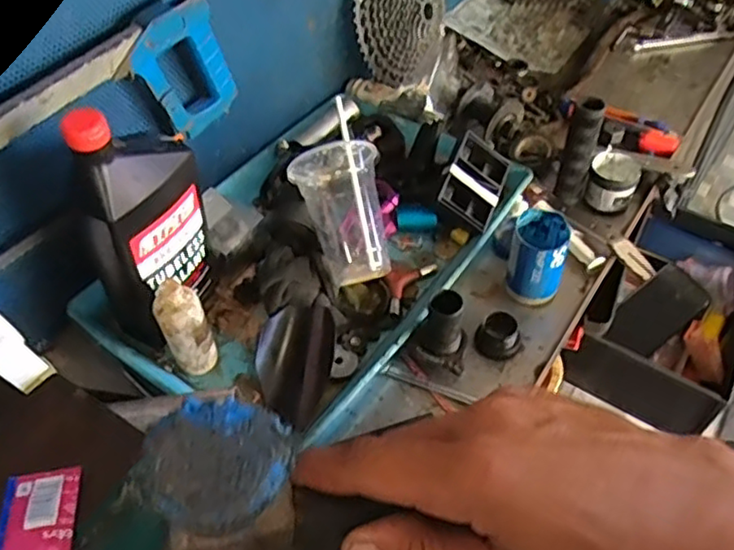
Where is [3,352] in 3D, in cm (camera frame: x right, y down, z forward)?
(-32.4, 6.9, 57.9)

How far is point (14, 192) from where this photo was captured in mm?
535

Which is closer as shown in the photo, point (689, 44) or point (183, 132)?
point (183, 132)

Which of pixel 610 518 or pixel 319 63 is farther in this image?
pixel 319 63

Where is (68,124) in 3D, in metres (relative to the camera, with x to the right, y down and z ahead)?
(-0.210, -0.106, 0.457)

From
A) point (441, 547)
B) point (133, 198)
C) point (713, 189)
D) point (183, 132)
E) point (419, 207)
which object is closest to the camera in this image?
point (441, 547)

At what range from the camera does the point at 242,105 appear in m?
0.737

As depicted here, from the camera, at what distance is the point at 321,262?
669 millimetres

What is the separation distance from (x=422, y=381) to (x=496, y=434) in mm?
382

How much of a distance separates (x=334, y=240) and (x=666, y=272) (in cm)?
54.0

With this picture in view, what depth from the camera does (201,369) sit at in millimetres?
612

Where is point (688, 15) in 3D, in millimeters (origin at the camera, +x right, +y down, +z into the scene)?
(508, -410, 1028)

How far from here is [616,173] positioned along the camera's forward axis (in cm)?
75.8

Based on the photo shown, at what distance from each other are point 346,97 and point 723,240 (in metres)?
0.572

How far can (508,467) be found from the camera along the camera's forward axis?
22.0 cm

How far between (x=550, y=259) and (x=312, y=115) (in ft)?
1.250

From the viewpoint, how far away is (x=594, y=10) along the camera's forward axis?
3.423ft

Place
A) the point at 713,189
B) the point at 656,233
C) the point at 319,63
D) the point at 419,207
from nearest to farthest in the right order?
the point at 419,207
the point at 319,63
the point at 656,233
the point at 713,189

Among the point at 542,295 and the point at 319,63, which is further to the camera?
the point at 319,63

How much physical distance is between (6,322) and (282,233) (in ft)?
0.896

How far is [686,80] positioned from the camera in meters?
0.917

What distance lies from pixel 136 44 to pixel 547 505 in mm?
493

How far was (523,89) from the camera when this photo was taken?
0.913 m
